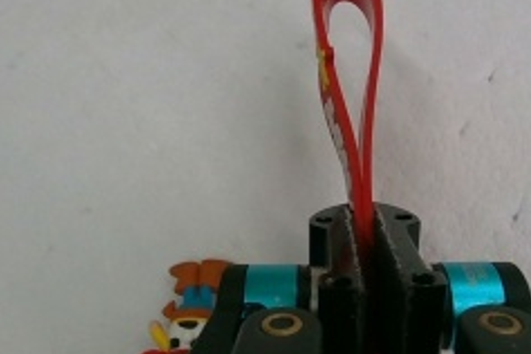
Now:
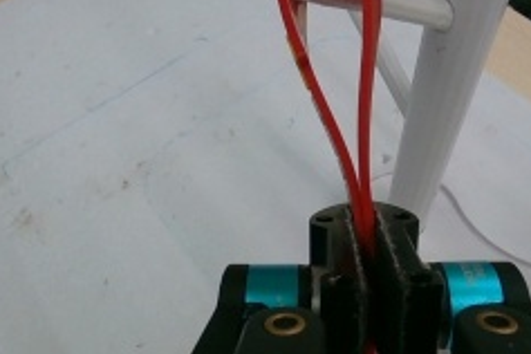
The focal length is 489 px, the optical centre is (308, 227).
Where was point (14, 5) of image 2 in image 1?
out of view
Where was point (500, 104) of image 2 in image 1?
out of view
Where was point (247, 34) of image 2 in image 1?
out of view
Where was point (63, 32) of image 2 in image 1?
out of view
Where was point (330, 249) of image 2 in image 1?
on the gripper
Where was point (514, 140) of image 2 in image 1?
out of view
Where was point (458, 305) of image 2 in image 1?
on the gripper
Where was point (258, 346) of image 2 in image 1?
on the gripper
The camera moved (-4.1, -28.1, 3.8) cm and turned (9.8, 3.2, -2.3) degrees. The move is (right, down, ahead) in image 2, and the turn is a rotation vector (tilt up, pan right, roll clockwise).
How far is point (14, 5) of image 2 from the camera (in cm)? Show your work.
Match in image 1: out of view, so can't triangulate
Depth ≈ 33.9 cm
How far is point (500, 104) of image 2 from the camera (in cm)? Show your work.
Match in image 1: out of view, so can't triangulate
Depth ≈ 27.9 cm
